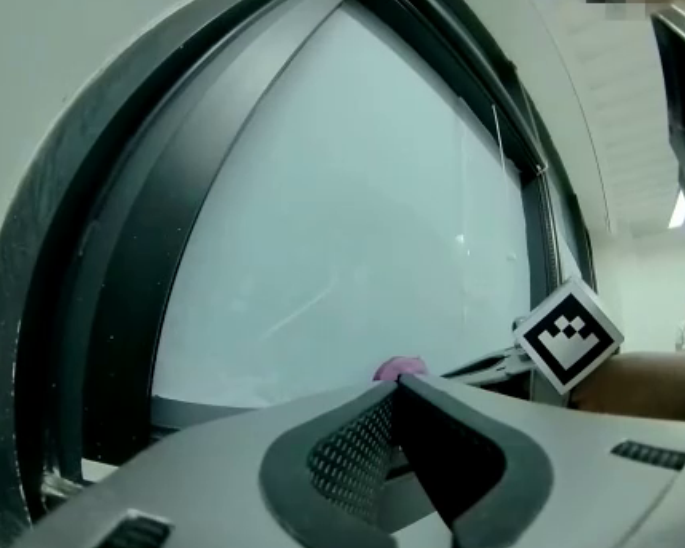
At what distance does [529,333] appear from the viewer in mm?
145

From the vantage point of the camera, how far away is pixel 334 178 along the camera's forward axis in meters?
0.28

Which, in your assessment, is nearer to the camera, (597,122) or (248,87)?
(248,87)

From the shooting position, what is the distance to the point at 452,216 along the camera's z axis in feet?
1.31

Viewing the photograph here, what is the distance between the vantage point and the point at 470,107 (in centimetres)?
52.1

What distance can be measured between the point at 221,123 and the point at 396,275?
25.6 centimetres

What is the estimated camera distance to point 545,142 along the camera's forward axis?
3.734ft

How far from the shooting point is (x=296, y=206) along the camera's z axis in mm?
250

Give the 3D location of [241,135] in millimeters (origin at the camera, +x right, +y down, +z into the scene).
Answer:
(-109, -141, 227)

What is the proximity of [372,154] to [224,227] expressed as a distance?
0.722 feet

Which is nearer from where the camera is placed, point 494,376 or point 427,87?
point 494,376

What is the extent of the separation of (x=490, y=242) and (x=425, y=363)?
33.4cm

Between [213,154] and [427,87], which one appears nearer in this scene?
[213,154]

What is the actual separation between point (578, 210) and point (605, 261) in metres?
0.91

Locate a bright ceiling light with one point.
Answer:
[677, 211]

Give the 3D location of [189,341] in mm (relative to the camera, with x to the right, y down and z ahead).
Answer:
(-126, 54, 185)

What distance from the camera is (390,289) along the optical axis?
11.77 inches

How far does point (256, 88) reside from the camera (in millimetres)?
210
